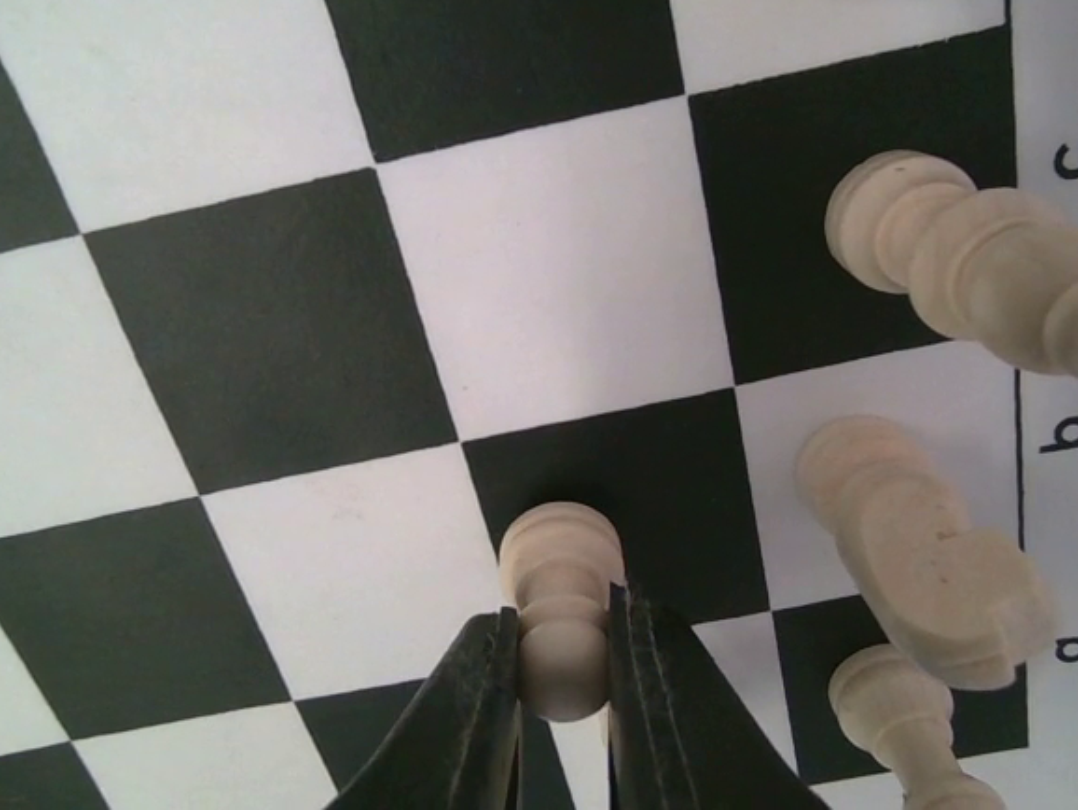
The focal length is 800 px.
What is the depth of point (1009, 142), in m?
0.094
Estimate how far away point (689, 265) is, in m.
0.099
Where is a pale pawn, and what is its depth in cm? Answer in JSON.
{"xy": [1021, 282], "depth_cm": 6.5}
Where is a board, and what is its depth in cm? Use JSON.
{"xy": [297, 260], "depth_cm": 9.8}
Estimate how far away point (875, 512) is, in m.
0.091
